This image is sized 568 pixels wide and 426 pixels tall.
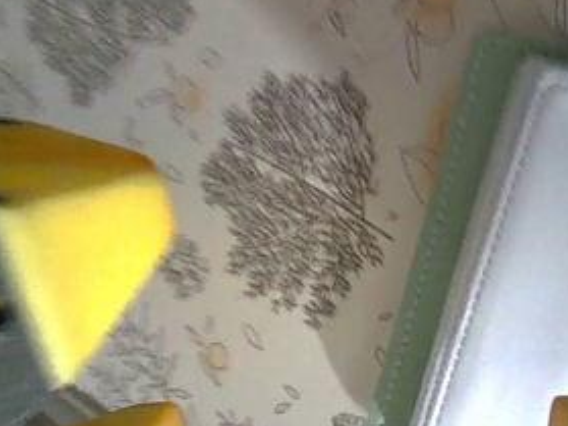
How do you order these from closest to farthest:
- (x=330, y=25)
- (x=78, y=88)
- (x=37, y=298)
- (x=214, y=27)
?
(x=37, y=298) → (x=330, y=25) → (x=214, y=27) → (x=78, y=88)

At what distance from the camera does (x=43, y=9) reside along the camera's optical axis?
0.260m

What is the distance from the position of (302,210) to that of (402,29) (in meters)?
0.052

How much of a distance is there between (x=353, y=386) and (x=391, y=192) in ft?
0.159

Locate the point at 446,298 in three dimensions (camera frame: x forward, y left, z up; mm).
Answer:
(166, -34, -18)

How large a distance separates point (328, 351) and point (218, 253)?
0.042 metres

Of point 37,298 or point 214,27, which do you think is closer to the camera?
point 37,298

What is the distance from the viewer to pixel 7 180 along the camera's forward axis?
14.6cm

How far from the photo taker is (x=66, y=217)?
139mm

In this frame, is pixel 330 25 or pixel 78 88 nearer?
pixel 330 25

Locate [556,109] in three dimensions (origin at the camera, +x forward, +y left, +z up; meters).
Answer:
(0.144, -0.051, 0.019)

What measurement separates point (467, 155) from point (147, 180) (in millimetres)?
64

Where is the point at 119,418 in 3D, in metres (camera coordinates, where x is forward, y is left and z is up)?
(0.090, 0.018, -0.022)

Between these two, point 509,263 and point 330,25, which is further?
point 330,25

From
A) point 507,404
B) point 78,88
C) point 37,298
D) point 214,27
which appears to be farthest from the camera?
point 78,88

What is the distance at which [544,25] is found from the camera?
156 millimetres

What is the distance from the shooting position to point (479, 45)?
0.165 meters

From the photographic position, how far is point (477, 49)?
164 millimetres

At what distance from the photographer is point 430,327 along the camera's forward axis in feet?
0.564

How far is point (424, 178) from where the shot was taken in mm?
178

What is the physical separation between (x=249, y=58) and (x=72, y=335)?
0.304 feet

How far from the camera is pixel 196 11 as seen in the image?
218mm

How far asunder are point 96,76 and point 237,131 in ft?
0.197
